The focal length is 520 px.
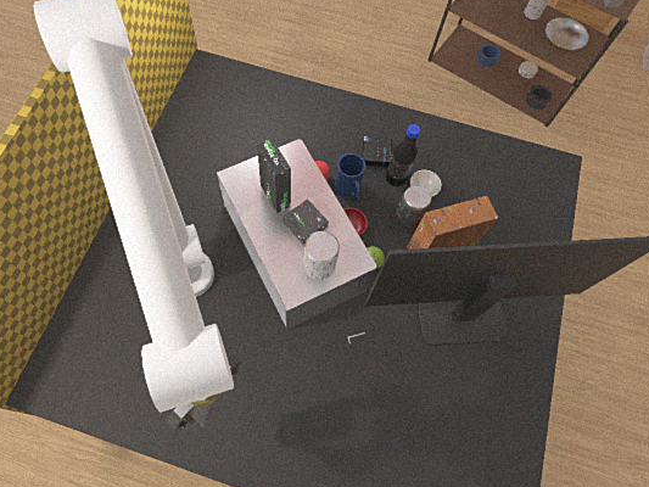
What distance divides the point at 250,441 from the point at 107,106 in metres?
0.822

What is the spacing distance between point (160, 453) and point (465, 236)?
88.3 centimetres

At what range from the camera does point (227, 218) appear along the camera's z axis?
1.412m

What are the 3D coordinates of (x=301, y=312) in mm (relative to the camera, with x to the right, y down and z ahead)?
(-54, 162, 1217)

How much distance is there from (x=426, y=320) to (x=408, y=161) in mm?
416

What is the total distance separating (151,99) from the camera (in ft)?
4.756

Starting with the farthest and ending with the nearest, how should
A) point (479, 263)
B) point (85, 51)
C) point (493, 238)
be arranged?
point (493, 238), point (479, 263), point (85, 51)

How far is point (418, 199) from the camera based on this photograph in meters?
1.337

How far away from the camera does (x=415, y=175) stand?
1.480 m

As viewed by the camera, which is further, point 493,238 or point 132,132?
point 493,238

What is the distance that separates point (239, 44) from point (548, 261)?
2058mm

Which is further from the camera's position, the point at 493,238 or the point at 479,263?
the point at 493,238

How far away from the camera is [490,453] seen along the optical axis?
1216 mm

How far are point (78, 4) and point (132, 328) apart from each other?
0.807 metres

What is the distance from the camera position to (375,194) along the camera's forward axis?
147.3cm

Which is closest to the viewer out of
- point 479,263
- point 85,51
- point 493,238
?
point 85,51

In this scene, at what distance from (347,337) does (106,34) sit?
872 millimetres

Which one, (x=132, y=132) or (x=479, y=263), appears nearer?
(x=132, y=132)

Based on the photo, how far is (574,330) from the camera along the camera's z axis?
2.104 metres

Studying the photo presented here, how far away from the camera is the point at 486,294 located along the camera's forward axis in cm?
111.9

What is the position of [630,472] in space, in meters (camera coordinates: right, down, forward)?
(1.100, 0.827, 1.902)

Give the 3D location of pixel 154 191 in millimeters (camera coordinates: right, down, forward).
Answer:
(-235, -71, 705)

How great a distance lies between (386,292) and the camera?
1.142 m
